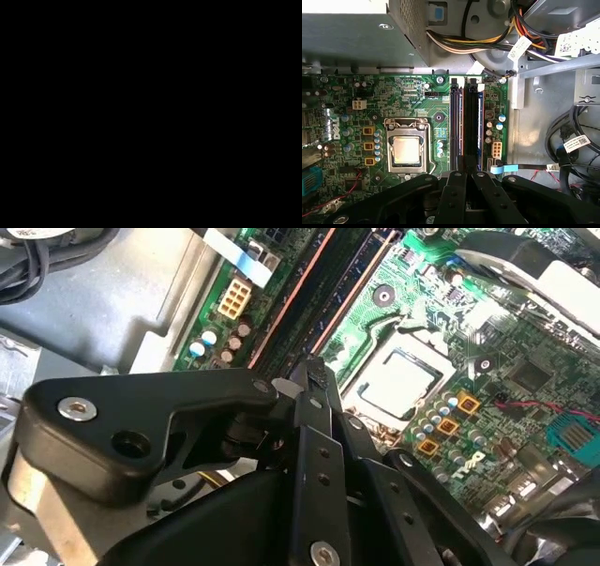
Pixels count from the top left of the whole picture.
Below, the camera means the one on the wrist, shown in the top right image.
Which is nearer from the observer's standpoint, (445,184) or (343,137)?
(445,184)

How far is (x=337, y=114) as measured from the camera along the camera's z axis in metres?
0.214

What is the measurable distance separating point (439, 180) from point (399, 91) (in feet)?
0.414

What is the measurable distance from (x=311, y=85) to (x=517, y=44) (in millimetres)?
228

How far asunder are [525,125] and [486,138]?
0.064 m

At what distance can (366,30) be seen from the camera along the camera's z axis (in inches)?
3.37

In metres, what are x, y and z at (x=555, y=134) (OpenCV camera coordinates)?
(0.136, 0.027, 0.237)

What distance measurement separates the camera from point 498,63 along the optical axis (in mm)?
221

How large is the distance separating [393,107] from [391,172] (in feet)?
0.255

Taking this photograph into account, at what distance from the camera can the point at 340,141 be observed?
21.8cm

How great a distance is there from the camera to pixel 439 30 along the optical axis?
8.38 inches

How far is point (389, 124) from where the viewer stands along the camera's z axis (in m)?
0.215

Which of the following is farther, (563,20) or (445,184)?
(563,20)

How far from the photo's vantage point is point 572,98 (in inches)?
9.23

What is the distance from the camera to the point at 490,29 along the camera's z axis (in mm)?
215

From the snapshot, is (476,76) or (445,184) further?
(476,76)

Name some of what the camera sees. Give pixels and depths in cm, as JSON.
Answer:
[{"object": "motherboard", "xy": [442, 117], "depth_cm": 21.5}]

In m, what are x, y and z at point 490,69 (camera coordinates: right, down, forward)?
(0.047, -0.053, 0.220)
